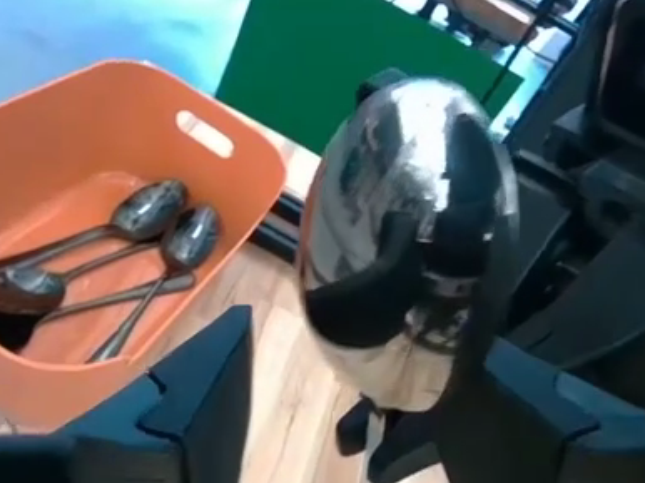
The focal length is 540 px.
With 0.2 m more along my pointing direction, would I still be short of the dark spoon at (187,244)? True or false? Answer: True.
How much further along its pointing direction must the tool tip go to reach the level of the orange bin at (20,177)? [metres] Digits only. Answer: 0.319
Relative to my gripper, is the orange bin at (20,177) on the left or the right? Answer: left
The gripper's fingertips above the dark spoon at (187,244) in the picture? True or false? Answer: False.
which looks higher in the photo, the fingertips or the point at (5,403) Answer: The fingertips.
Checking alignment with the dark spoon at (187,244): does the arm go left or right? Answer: left
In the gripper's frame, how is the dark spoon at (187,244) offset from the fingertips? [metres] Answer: 0.096 to the left, 0.115 down and 0.350 forward
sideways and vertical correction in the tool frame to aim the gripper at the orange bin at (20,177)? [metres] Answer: 0.219 to the left and 0.046 down
